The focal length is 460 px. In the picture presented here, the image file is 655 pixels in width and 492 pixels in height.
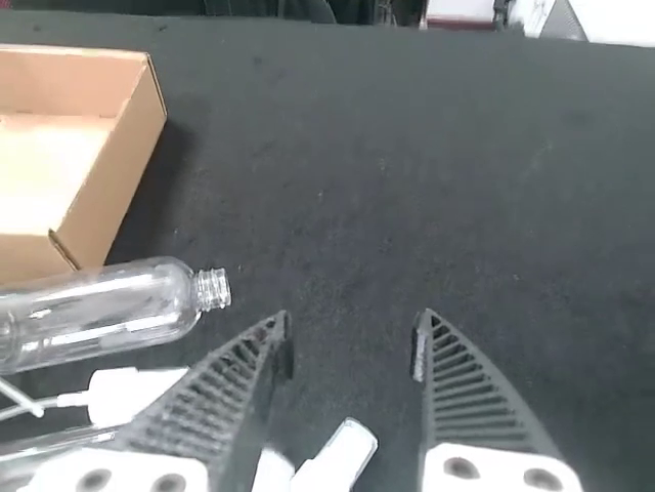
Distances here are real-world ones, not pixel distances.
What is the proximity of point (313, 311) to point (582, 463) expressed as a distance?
138mm

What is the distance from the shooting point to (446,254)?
0.260m

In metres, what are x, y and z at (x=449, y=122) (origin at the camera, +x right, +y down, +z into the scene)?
(0.089, -0.081, 0.319)

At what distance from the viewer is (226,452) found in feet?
0.278

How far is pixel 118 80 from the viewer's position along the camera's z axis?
297 mm

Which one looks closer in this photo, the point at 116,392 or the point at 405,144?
the point at 116,392

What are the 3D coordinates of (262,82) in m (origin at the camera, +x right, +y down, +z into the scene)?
(-0.043, -0.117, 0.344)

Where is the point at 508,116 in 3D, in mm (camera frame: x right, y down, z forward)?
(130, -86, 322)

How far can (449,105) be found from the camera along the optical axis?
329 millimetres

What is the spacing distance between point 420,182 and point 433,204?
0.71 inches

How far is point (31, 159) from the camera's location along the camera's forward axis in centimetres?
29.9

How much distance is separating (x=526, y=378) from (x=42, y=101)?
34.3cm

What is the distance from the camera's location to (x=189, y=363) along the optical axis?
226 millimetres

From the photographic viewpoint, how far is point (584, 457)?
0.204m

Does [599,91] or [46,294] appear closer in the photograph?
[46,294]

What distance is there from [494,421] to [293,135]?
0.252 m

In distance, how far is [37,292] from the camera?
214mm

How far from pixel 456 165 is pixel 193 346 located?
19.2 centimetres

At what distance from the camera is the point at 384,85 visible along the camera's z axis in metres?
0.342

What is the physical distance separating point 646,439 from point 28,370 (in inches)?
11.39

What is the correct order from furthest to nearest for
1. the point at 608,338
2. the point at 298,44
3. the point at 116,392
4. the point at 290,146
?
1. the point at 298,44
2. the point at 290,146
3. the point at 608,338
4. the point at 116,392

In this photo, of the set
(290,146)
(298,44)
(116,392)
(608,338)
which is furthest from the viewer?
(298,44)

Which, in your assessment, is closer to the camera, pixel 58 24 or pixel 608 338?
pixel 608 338
